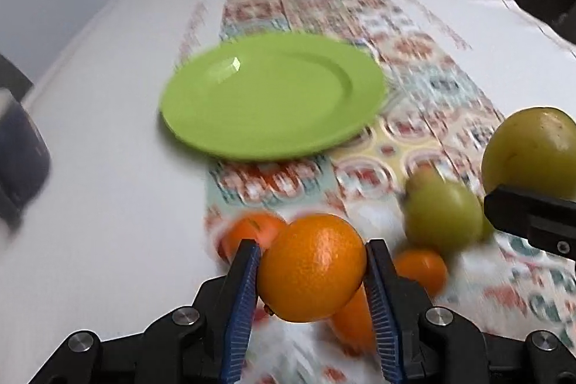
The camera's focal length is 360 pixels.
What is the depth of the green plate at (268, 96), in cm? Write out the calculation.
True size ≈ 21.3 cm
Edges: (160, 111), (384, 82)
Apparent size = √((384 − 160)² + (111 − 82)²) = 226 px
Depth = focal length × true size / apparent size = 360 × 21.3 / 226 = 33.9 cm
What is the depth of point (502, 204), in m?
0.121
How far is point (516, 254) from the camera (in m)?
0.216
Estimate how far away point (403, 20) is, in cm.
51.1
